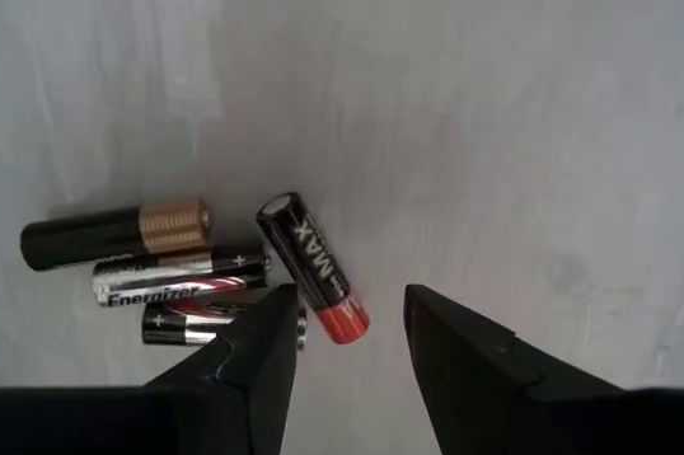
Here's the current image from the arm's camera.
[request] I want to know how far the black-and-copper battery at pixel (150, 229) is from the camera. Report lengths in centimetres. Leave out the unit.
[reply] 11.4
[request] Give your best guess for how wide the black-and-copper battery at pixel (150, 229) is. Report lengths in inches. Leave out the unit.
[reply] 0.5
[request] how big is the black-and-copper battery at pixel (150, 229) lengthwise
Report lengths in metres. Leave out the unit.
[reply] 0.052
